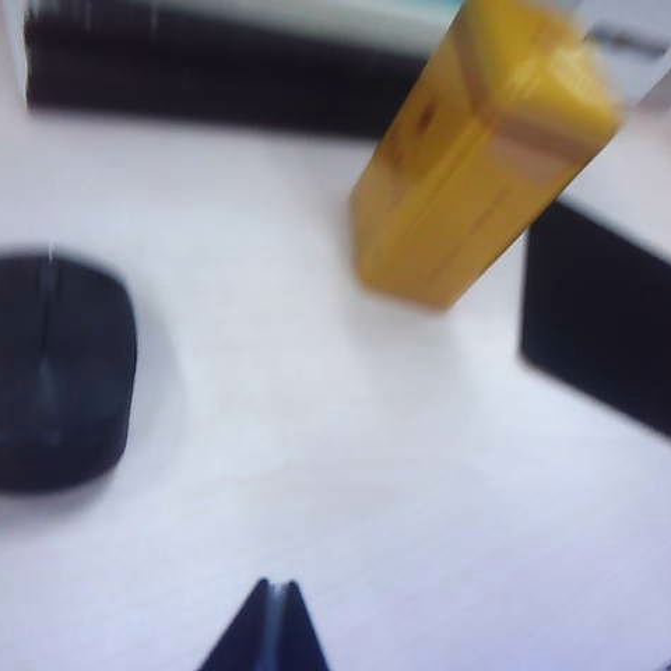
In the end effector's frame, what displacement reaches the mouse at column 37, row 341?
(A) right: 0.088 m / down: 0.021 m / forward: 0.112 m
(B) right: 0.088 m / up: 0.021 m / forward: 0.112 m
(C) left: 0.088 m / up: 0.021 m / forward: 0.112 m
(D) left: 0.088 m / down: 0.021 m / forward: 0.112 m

D

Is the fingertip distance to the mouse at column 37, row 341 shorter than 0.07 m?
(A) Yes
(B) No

B

